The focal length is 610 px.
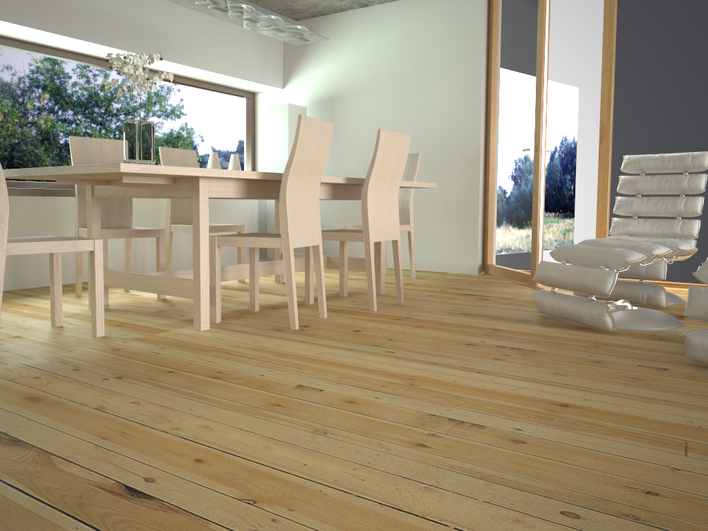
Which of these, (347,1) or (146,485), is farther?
(347,1)

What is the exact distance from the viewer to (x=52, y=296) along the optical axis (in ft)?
9.67

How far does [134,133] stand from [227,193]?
22.2 inches

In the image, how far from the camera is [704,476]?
138 centimetres

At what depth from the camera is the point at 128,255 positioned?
4.10 metres

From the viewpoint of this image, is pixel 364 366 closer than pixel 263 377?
No

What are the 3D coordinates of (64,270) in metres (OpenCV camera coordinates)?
(-2.11, 0.17, 4.47)

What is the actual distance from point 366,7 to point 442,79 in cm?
109

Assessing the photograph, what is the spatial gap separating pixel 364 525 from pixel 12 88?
4.55m

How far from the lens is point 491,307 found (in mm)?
3618

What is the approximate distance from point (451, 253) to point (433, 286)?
97 cm

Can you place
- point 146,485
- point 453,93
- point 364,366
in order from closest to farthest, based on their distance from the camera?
point 146,485 → point 364,366 → point 453,93

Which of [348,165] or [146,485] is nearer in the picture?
[146,485]

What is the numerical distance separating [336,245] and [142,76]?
3.34 m

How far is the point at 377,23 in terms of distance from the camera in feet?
18.7

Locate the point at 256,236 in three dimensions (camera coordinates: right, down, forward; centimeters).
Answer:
(-49, -6, 308)

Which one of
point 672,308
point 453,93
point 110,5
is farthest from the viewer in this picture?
point 453,93

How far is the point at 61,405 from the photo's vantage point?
1819mm

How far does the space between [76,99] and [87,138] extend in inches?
48.6

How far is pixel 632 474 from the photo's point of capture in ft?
4.53

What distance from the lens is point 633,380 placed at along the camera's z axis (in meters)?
2.12

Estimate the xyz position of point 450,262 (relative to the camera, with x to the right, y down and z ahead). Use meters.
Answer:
(0.85, 0.14, 5.42)

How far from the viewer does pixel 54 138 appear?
15.8ft
